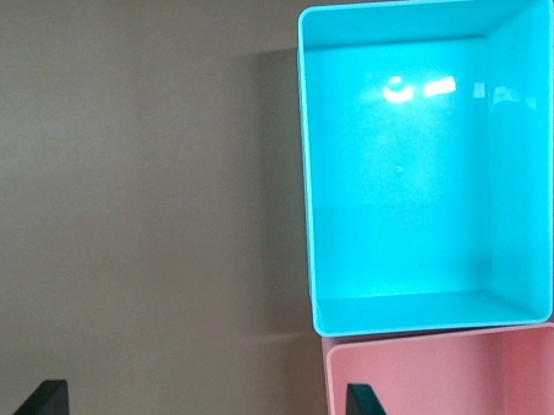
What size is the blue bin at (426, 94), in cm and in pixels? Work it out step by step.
Real size ≈ 31.9 cm
Opposite edges: (424, 0), (440, 329)
Size in pixels = √((440 - 424)² + (329 - 0)²) = 329 px
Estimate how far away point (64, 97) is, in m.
0.552
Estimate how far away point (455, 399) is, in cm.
57.2
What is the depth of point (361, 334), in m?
0.515
